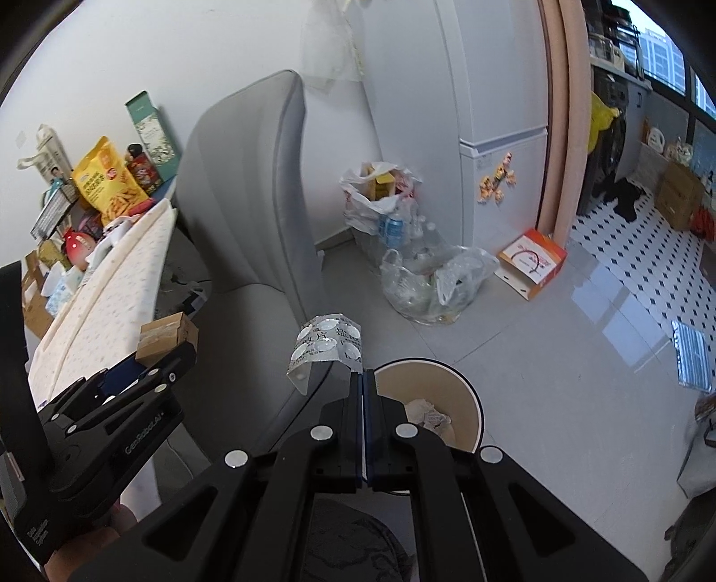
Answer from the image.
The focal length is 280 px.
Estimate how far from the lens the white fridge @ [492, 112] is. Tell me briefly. Roughly 21.2 inches.
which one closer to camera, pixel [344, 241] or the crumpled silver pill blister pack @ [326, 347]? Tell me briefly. The nearer one is the crumpled silver pill blister pack @ [326, 347].
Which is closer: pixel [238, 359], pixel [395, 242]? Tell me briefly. The closer one is pixel [238, 359].
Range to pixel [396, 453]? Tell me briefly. 2.9 inches, roughly.
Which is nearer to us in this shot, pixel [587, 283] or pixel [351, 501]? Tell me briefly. Should be pixel [351, 501].
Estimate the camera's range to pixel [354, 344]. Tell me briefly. 5.4 inches.
